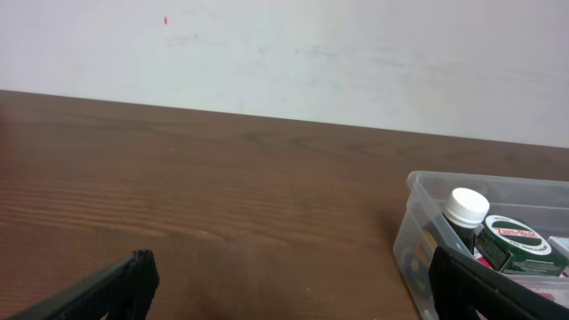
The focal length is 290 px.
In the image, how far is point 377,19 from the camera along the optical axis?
20.01 inches

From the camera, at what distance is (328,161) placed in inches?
19.20

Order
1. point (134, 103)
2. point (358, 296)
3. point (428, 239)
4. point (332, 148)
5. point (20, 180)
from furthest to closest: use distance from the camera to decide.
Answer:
point (134, 103) > point (332, 148) > point (20, 180) > point (358, 296) > point (428, 239)

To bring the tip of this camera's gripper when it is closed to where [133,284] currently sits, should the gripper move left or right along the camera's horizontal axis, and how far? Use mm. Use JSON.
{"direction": "left", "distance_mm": 43}

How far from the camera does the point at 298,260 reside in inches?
12.01

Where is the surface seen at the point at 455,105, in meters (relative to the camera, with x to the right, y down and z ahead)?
(0.354, -0.116, 0.600)

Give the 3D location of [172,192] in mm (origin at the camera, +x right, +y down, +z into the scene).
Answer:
(-147, 41, 373)

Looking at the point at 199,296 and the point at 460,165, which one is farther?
the point at 460,165

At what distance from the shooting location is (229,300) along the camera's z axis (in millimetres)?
259

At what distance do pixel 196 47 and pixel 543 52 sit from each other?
0.656 metres

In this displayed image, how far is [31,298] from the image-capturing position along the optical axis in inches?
9.36

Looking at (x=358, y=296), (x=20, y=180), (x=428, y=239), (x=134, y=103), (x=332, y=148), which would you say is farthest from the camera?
(x=134, y=103)

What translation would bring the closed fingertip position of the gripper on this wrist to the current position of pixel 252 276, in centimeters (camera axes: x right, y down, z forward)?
(-3.2, 8.0, 18.8)

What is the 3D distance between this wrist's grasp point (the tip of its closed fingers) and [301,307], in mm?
194

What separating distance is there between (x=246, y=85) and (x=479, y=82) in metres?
0.466

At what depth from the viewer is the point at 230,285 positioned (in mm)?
271

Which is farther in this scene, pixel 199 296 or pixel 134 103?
pixel 134 103

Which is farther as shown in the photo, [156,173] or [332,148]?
[332,148]

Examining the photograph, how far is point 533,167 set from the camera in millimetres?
565

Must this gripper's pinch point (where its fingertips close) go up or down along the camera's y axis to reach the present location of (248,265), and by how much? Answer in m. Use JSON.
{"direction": "down", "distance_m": 0.072}

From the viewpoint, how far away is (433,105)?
59.9cm

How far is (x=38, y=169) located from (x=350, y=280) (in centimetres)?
41.8

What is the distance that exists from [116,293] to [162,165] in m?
0.373

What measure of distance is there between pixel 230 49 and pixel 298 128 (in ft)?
0.643

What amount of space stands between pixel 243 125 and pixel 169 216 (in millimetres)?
269

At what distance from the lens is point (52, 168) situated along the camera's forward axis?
38.3cm

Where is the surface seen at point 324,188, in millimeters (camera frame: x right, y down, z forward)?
(56, 39, 422)
